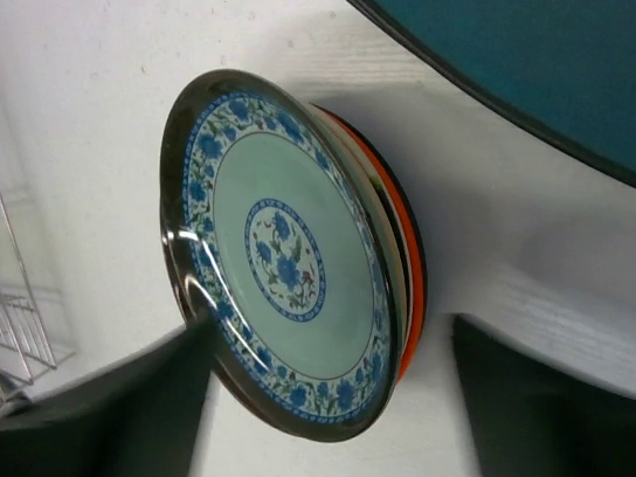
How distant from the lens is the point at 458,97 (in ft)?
0.551

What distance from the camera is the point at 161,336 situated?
0.353 meters

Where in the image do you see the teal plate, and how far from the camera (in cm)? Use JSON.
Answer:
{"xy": [566, 52], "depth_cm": 12.0}

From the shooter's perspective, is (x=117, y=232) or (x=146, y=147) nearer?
(x=146, y=147)

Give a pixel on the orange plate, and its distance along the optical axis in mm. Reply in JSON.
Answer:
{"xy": [417, 295], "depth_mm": 170}

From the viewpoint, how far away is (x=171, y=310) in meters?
0.335

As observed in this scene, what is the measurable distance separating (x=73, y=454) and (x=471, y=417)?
0.300ft

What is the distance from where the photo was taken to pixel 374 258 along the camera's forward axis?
6.04 inches

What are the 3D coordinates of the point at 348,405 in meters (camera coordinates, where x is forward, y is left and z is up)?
(0.186, -0.013, -0.068)

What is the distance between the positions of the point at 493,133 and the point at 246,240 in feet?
0.384

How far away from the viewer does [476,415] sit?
11.1 cm

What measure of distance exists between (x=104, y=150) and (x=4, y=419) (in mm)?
305

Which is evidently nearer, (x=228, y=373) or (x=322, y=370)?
(x=322, y=370)

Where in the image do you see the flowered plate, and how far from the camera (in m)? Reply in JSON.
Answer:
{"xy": [285, 256], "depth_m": 0.204}

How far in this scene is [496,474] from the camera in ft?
0.316

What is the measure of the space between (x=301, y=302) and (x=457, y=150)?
92 millimetres

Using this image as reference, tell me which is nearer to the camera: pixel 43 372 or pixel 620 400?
pixel 620 400

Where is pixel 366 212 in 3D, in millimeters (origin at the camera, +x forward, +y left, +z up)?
(149, -16, 8)

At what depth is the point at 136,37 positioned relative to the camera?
284mm

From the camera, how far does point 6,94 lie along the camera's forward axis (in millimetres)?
426
